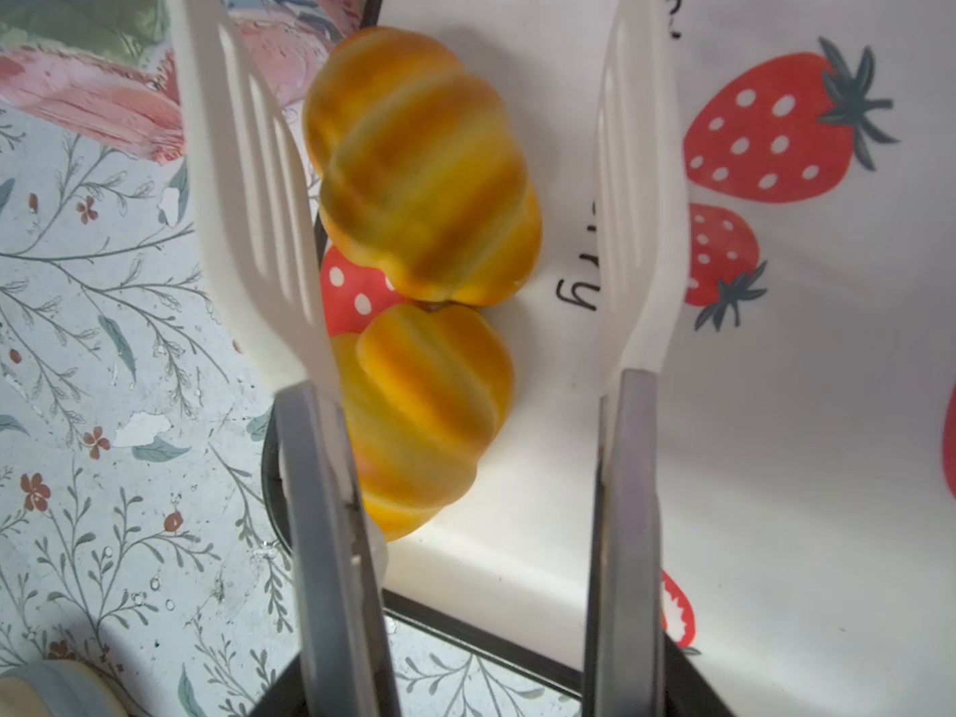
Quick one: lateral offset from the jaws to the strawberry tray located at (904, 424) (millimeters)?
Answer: 138 mm to the right, roughly.
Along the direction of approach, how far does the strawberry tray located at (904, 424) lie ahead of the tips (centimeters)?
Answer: Estimated 6.4 cm.
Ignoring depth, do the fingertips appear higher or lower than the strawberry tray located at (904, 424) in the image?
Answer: In the image, the fingertips appear lower than the strawberry tray located at (904, 424).
